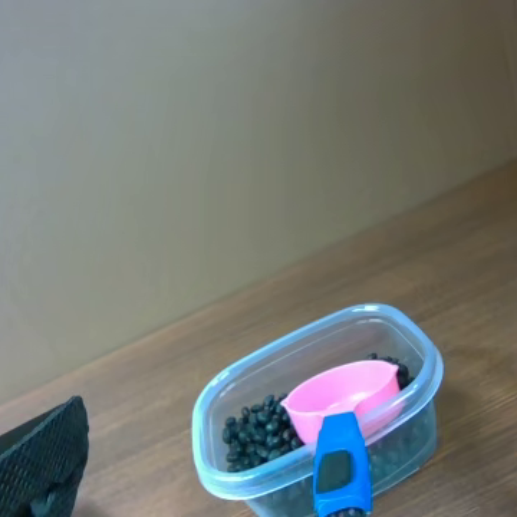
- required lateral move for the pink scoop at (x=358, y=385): right
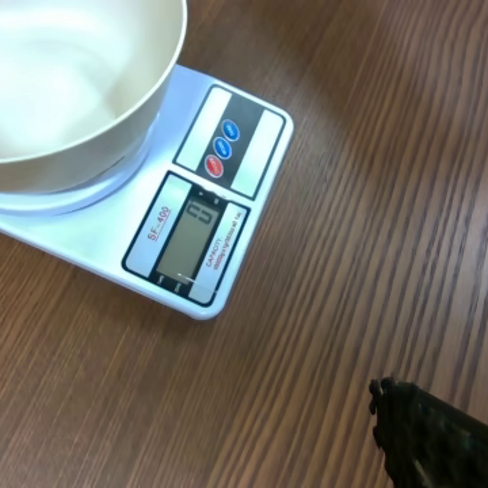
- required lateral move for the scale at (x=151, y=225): left
